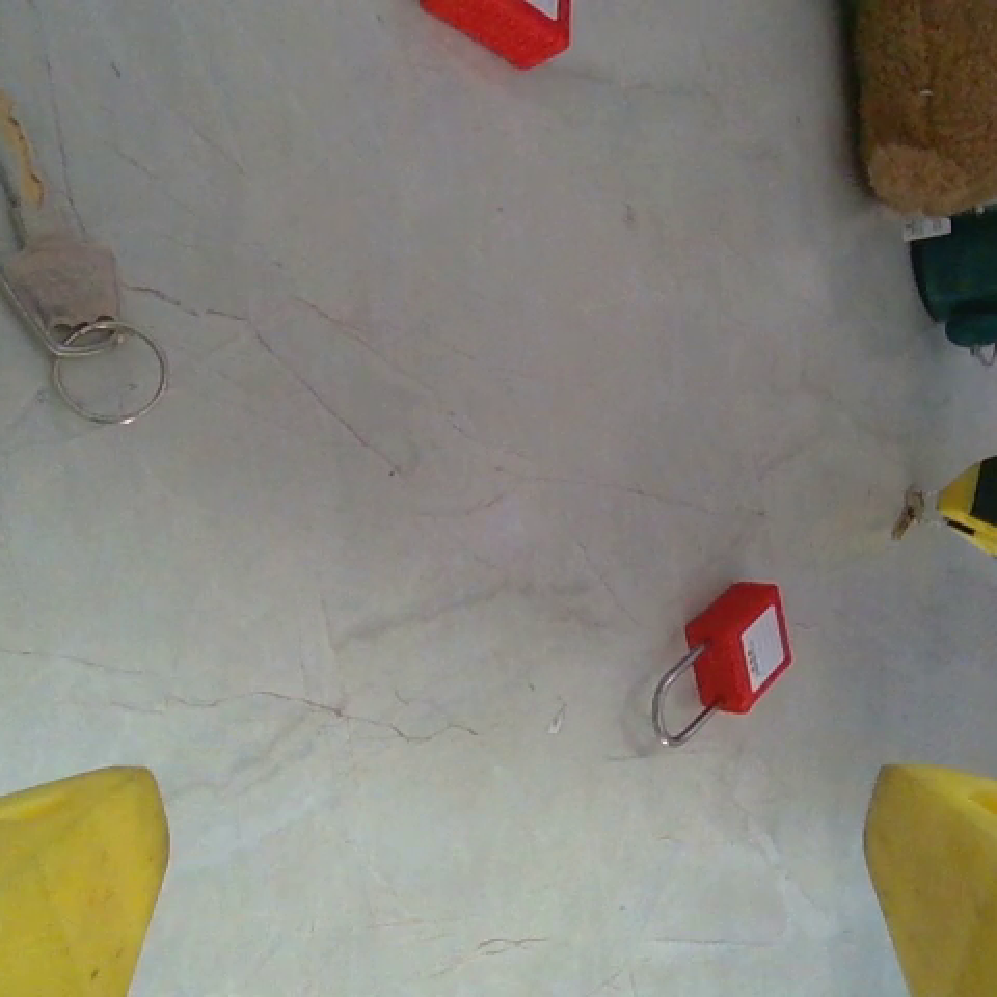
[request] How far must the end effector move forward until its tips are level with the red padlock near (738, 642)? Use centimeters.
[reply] Around 19.8 cm
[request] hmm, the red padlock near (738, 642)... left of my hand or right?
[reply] Right
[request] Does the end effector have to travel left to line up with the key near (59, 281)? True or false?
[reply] True
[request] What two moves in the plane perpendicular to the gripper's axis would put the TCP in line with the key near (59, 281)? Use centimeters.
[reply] Left: 9.2 cm and up: 4.0 cm
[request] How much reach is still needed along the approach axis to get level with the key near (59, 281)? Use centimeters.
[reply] Around 10.1 cm
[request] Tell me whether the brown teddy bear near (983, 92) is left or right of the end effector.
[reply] Right
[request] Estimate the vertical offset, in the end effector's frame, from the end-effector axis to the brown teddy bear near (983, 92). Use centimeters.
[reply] Up: 7.9 cm
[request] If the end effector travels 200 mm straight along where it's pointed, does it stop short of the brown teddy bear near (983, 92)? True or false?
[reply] True
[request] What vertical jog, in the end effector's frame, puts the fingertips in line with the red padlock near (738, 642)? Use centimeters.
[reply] Down: 12.0 cm
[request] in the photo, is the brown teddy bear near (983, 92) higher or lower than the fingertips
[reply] Higher
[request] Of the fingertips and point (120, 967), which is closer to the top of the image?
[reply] The fingertips
